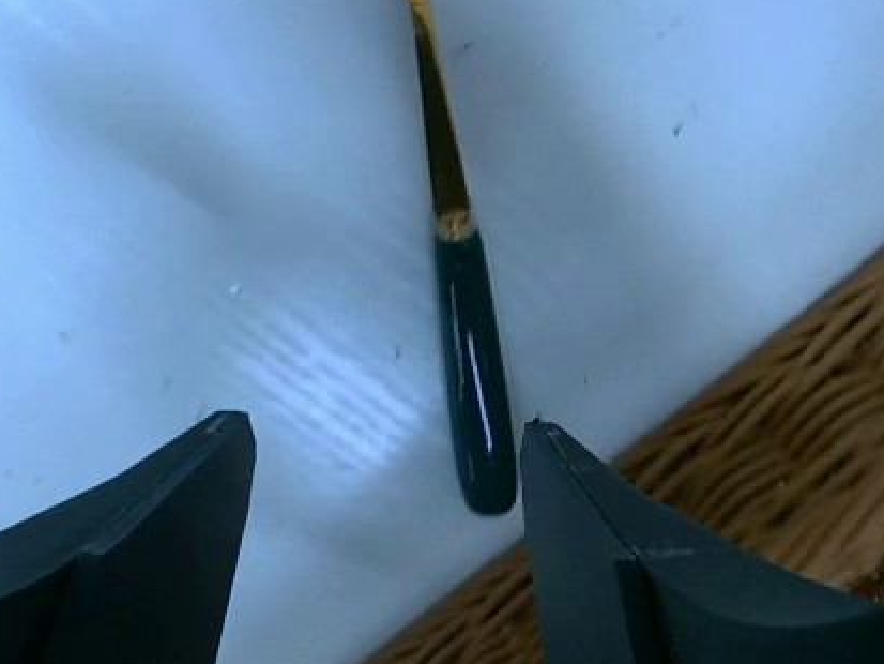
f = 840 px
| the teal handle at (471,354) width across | 0.6 in |
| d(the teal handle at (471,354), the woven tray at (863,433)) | 3.3 in |
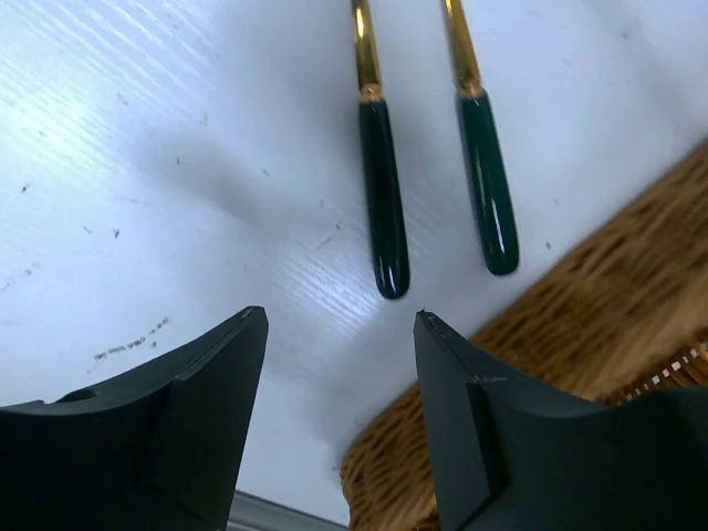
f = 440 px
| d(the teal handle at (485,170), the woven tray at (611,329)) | 3.0 in |
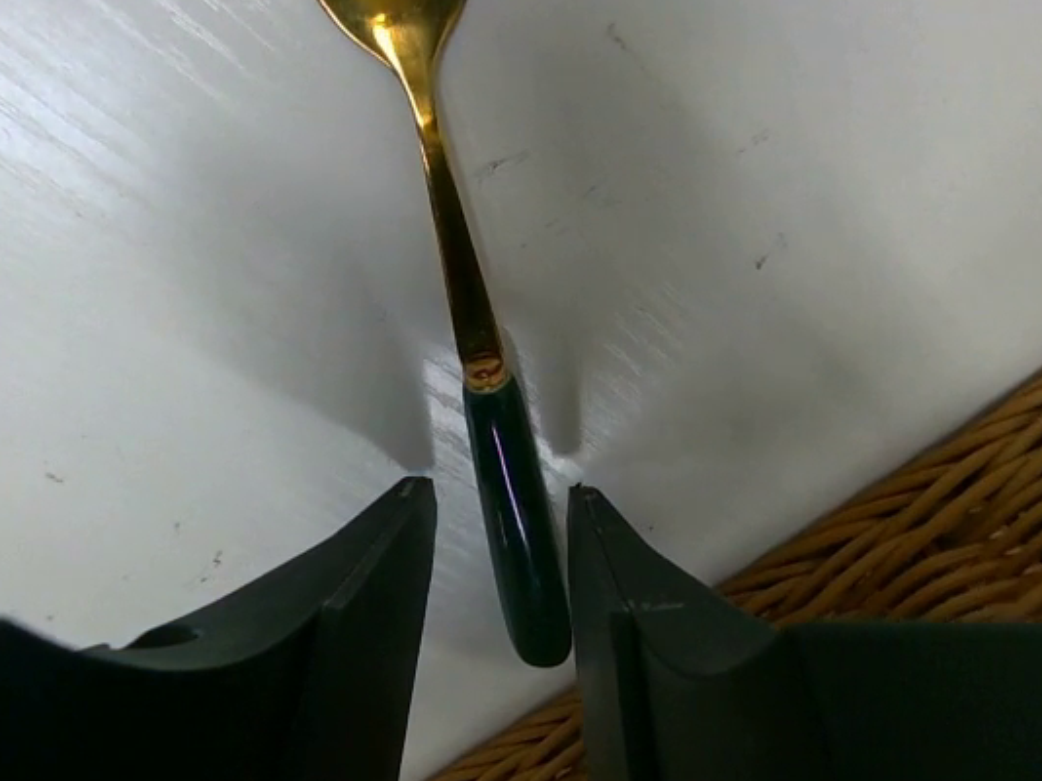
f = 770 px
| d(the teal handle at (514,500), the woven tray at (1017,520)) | 3.7 in |
